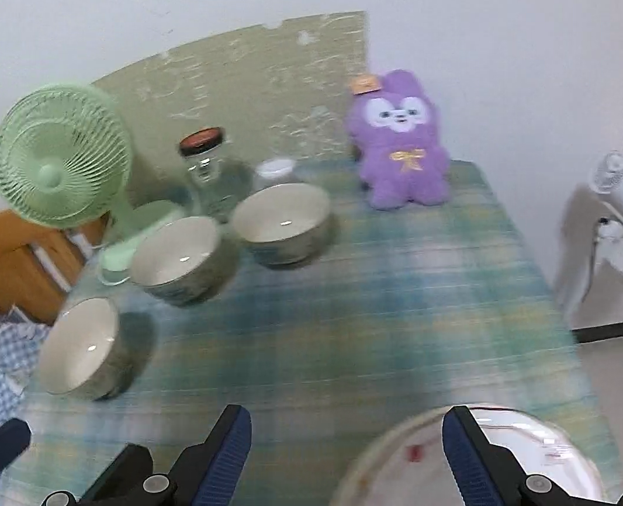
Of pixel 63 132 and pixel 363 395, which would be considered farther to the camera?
pixel 63 132

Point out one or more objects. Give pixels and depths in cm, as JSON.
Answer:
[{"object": "plaid table", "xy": [378, 317], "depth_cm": 37.4}]

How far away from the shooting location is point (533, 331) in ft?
1.057

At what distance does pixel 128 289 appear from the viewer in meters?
0.493

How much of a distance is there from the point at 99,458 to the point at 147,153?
0.533 m

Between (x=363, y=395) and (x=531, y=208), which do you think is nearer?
(x=363, y=395)

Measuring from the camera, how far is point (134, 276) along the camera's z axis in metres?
0.401

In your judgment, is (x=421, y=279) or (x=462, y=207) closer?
(x=421, y=279)

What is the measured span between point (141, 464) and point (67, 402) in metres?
0.360

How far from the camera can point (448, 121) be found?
1.902ft

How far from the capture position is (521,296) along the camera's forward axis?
361 millimetres

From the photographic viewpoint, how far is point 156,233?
0.458 meters

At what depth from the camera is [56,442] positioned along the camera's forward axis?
0.311 meters

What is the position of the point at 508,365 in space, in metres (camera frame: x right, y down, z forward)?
(0.191, 0.104, 0.299)

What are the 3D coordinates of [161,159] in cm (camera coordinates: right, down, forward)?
(-28.8, -18.8, 63.9)

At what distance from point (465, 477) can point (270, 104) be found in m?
0.604

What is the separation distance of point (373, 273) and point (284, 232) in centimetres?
12.9

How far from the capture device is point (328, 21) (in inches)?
18.96
